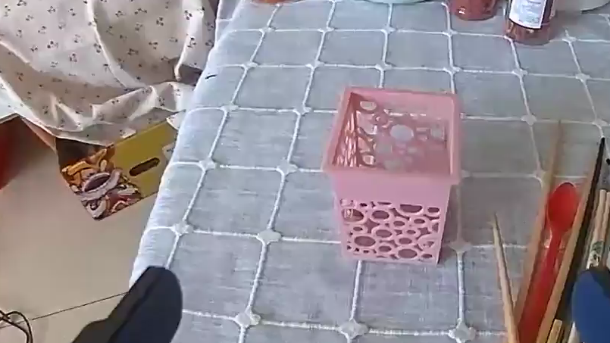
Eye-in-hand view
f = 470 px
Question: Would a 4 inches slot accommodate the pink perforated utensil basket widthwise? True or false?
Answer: True

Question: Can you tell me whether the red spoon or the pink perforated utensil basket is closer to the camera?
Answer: The pink perforated utensil basket

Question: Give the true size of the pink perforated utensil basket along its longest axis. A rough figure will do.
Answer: 5 inches

